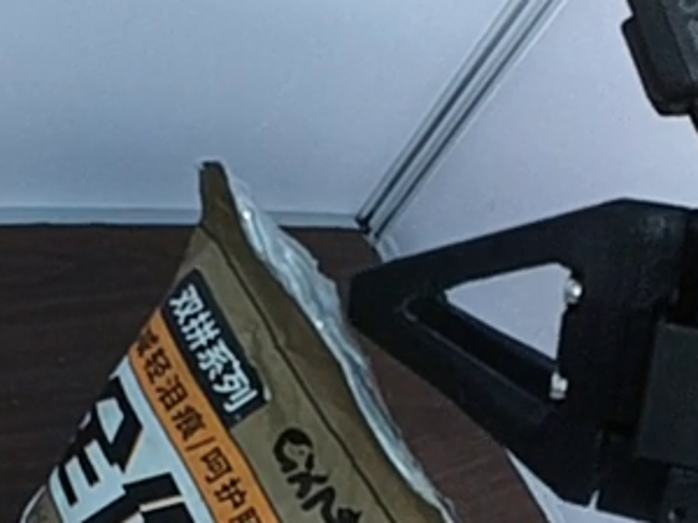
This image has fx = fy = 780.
Is the gap between the camera and pixel <445, 75> smaller than 2000 mm? Return a boolean. true
Is the gap between the camera and pixel <394, 380> smaller than 1400 mm? Return a boolean. true
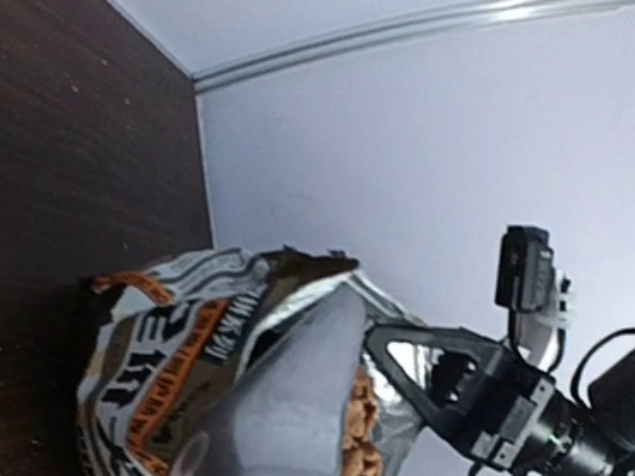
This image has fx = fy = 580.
Is the gap between the camera and pixel <7, 278> smaller than 200 mm? Return a boolean. false
Is the gap between the camera and pixel <185, 153> smaller than 2000 mm? Return a boolean. true
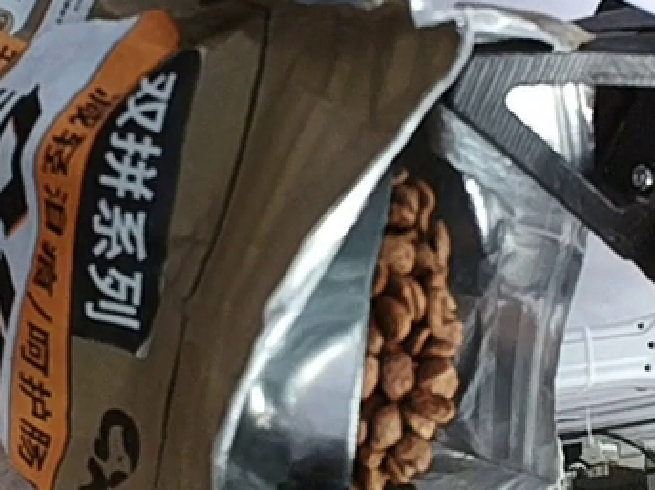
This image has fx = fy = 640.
Is the gap between the camera and pixel <237, 147> smaller than 67 mm? Return a boolean. false
Is the gap between the camera and pixel <407, 300> smaller than 66 mm? Return a boolean. false
